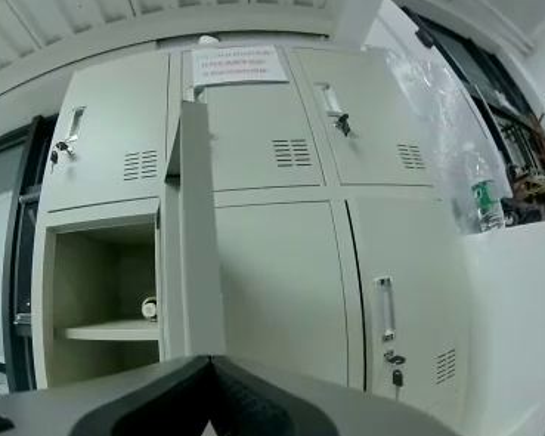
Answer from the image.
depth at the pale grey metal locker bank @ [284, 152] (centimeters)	42.9
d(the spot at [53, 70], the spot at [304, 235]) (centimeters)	187.2
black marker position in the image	Black marker not found.
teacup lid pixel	Not visible.
